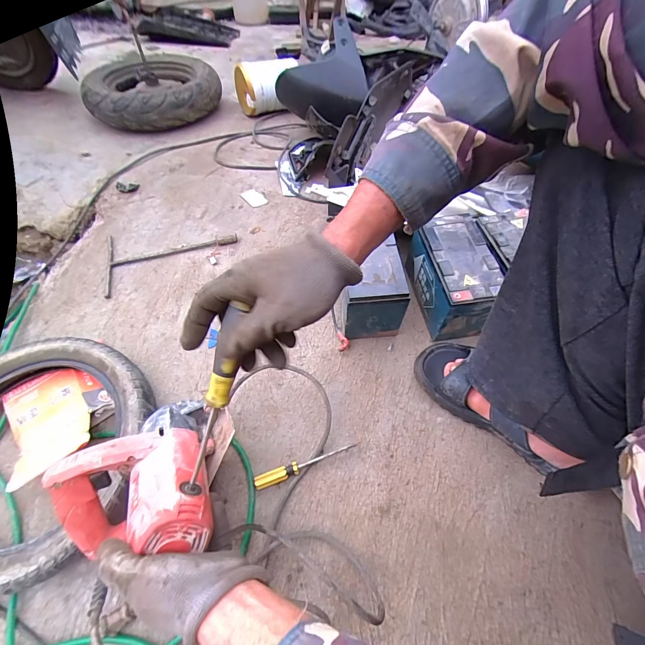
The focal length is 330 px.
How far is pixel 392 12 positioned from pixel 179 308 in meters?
1.83

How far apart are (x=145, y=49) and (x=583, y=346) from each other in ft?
6.23

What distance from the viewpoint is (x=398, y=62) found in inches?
31.15

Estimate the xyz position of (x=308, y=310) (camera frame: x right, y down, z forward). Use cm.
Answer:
(-1.1, -0.9, 25.7)

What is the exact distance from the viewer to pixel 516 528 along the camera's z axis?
0.45 m

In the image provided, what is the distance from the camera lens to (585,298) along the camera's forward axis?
0.29 m

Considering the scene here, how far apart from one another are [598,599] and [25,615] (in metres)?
0.72

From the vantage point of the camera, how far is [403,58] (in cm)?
77.3

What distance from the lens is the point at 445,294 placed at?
1.734ft

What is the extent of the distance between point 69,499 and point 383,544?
0.38 meters

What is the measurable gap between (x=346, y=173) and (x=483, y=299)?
1.276 feet

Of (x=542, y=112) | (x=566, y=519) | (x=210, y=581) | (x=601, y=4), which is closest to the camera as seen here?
(x=601, y=4)

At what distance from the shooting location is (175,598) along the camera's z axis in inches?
10.22

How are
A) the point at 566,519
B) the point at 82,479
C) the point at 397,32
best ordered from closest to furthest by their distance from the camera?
the point at 82,479
the point at 566,519
the point at 397,32

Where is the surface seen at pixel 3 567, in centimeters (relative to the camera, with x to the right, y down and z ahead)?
(-38.6, 29.7, 40.4)

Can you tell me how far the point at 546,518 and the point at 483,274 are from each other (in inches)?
14.08

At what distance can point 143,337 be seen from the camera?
0.63 metres

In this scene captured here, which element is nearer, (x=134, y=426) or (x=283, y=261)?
(x=283, y=261)

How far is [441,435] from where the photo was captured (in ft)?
1.72

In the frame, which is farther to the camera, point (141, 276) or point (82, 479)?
point (141, 276)

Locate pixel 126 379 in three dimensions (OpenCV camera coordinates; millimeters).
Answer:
(-302, 87, 514)

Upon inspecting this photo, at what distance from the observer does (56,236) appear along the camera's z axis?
2.769 feet

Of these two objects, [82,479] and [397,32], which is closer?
[82,479]
